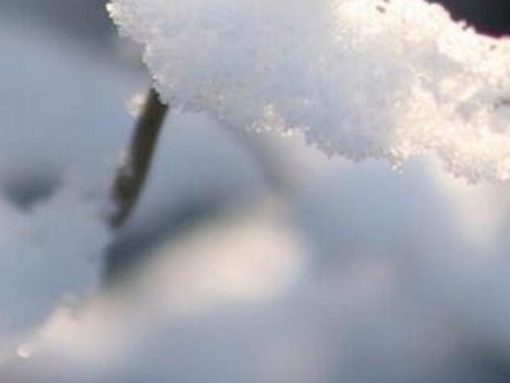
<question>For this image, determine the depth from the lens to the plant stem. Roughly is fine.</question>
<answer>27 centimeters</answer>
